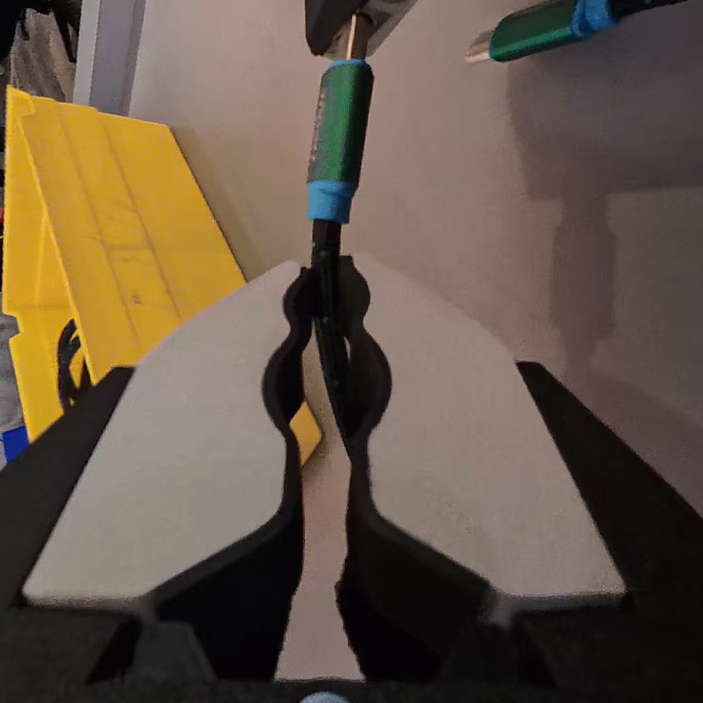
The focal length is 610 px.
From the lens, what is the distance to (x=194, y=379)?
91 millimetres

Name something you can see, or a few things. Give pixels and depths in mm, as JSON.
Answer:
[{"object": "yellow bin", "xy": [113, 215], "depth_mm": 330}]

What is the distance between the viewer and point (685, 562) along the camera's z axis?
0.227ft

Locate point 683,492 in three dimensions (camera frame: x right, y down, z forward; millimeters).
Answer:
(87, 36, 165)

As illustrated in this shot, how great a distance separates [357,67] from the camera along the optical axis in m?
0.12

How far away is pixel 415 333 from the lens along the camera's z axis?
10.2cm

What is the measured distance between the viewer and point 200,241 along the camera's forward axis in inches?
13.90

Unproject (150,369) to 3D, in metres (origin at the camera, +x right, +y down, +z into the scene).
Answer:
(-0.031, 0.002, 0.093)

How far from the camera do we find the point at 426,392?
9.0cm

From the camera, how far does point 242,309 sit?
108mm

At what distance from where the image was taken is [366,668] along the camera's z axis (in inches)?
11.09
